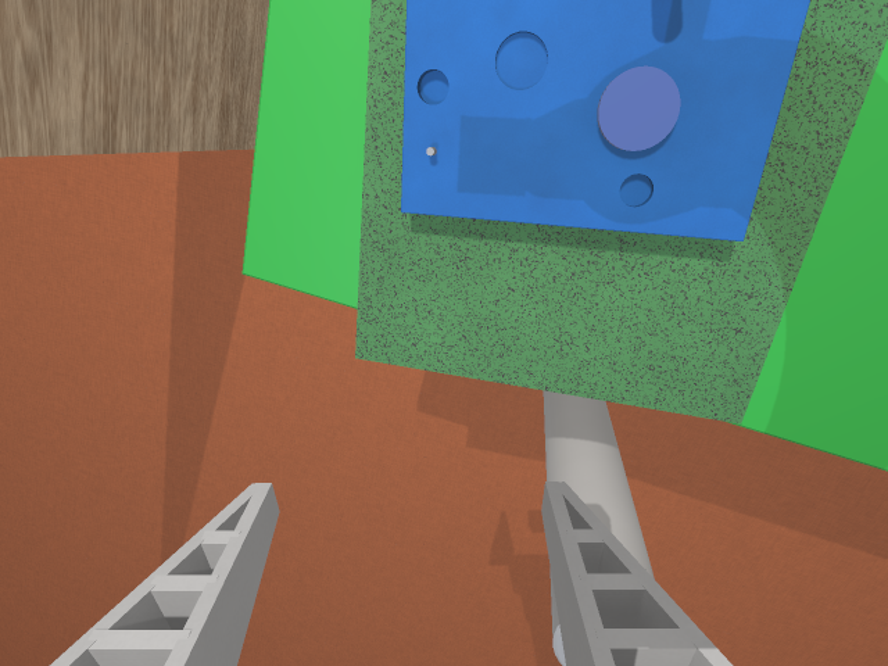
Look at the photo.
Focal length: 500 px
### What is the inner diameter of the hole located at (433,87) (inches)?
0.7

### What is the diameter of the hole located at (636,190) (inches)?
0.7

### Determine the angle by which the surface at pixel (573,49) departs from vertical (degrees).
90

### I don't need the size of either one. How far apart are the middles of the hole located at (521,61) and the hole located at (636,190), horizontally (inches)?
3.5

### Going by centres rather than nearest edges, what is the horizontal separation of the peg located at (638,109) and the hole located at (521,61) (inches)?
2.5

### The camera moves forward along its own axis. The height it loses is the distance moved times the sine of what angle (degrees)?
67

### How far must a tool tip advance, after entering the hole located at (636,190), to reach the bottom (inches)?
0.2

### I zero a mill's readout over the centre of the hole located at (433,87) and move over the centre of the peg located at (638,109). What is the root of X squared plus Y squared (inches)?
4.2

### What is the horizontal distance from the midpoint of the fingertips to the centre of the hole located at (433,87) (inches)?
4.4

